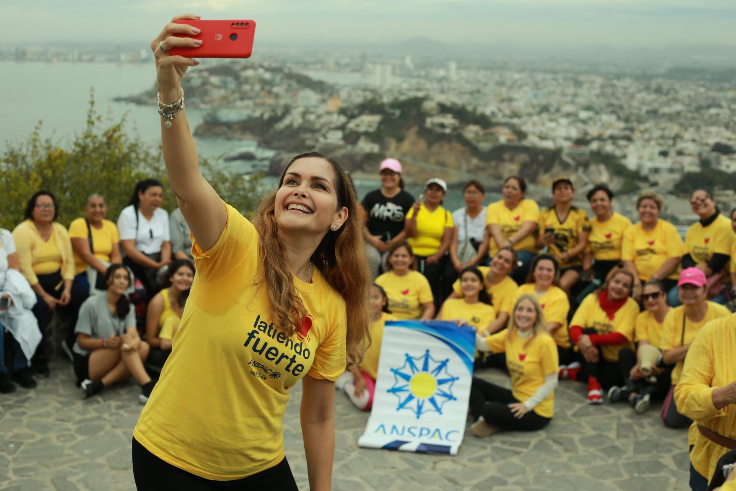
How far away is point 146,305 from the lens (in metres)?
7.16

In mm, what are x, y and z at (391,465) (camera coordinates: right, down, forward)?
(178, 1673, 5480)

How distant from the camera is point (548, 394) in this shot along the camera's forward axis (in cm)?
599

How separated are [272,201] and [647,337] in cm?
514

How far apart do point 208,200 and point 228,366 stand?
51 cm

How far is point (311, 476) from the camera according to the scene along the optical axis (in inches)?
97.0

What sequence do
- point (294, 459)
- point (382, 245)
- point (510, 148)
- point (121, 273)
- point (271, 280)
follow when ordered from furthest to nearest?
1. point (510, 148)
2. point (382, 245)
3. point (121, 273)
4. point (294, 459)
5. point (271, 280)

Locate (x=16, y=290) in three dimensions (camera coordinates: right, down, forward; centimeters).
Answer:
(-316, 41, 646)

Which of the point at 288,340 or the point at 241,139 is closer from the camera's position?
the point at 288,340

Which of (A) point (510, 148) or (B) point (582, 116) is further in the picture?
(B) point (582, 116)

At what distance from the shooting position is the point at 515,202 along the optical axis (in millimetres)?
7984

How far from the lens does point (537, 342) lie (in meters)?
6.06

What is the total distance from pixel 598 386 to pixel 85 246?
204 inches

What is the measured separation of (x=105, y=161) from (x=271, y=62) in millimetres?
14702

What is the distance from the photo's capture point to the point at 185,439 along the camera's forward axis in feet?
6.88

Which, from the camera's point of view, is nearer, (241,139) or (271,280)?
(271,280)

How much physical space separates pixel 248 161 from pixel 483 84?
17.9 metres

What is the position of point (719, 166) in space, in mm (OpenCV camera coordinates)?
(5642, -1268, 11539)

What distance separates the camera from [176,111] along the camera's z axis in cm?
172

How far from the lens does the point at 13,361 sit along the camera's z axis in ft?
22.0

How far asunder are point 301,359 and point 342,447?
3822mm

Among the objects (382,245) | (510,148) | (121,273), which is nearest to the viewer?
(121,273)

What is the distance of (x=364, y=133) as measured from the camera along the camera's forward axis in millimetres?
14898
